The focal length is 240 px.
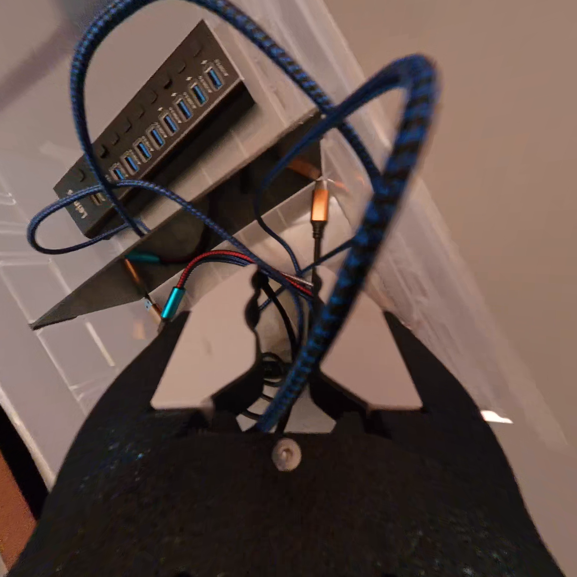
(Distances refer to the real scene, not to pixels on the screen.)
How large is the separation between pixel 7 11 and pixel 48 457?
1.146 feet

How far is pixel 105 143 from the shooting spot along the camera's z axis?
0.571 feet

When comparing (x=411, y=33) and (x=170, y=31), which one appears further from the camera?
(x=170, y=31)

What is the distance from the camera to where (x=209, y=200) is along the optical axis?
117 millimetres

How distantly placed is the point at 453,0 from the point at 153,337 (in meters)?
0.239

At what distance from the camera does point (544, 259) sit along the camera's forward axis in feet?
0.491

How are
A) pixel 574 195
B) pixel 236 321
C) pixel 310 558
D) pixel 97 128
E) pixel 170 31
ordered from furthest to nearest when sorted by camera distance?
pixel 97 128
pixel 170 31
pixel 574 195
pixel 236 321
pixel 310 558

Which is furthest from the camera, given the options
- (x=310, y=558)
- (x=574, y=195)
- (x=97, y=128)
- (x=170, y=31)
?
(x=97, y=128)

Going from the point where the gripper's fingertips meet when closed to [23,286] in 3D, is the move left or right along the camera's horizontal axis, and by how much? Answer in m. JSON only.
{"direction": "left", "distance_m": 0.165}

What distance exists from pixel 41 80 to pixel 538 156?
1.242 ft

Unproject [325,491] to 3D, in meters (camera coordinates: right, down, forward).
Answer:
(0.007, 0.037, 0.044)

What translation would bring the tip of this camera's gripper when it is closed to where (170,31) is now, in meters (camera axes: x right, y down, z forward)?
(-0.086, -0.179, 0.036)

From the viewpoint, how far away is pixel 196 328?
0.279 feet

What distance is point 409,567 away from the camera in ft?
0.120

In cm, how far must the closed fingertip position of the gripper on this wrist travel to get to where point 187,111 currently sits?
12.5

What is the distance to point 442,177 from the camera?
6.12 inches

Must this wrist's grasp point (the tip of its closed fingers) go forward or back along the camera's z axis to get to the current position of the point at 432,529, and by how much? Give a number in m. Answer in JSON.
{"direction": "back", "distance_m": 0.103}

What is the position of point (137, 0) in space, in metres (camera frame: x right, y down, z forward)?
(-0.043, -0.083, 0.069)

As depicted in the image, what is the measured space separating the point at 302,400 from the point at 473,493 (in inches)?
6.46

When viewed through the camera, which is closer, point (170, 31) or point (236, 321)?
point (236, 321)

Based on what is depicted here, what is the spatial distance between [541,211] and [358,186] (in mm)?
113

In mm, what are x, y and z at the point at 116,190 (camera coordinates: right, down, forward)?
(-127, -72, 178)

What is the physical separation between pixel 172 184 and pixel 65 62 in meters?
0.138

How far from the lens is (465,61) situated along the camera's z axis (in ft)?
0.472

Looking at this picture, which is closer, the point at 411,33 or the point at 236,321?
the point at 236,321

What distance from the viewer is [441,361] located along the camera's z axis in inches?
2.88

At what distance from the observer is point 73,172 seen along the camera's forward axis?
183mm
